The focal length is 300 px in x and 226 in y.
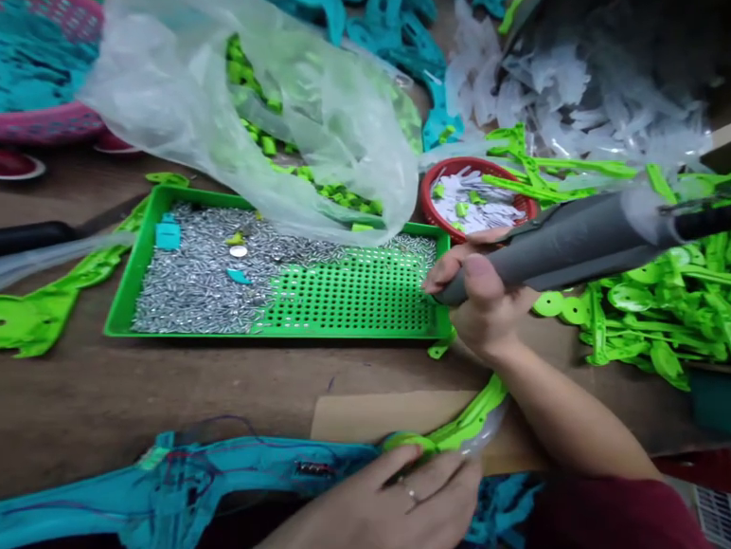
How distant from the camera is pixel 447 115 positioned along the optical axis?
1.241 ft

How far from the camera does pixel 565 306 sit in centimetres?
32.7

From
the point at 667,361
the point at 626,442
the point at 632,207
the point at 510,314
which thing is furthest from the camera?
the point at 667,361

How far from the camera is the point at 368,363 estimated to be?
277 mm

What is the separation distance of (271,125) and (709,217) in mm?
341

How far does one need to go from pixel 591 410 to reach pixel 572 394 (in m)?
0.027

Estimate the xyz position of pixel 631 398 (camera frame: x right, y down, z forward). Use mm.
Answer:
(335, 208, 313)

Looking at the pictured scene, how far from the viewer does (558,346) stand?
12.61 inches

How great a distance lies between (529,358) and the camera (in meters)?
0.218

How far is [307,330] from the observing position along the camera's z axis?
0.884 feet

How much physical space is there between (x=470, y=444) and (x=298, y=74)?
474 millimetres

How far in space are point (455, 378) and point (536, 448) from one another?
0.416 feet

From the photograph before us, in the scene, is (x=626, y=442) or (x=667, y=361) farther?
(x=667, y=361)

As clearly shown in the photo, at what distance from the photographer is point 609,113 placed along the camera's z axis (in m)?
0.383

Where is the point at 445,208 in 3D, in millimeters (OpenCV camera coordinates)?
(90, -97, 324)

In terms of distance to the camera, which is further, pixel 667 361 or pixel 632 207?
pixel 667 361

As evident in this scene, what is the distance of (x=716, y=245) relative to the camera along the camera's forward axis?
0.322 meters

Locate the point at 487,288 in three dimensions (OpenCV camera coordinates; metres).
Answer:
(0.068, 0.010, 0.156)

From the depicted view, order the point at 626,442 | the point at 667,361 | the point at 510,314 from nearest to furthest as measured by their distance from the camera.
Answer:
the point at 510,314
the point at 626,442
the point at 667,361

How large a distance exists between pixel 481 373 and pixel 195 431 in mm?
252

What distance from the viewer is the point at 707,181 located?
35.1cm

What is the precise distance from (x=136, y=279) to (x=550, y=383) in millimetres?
333
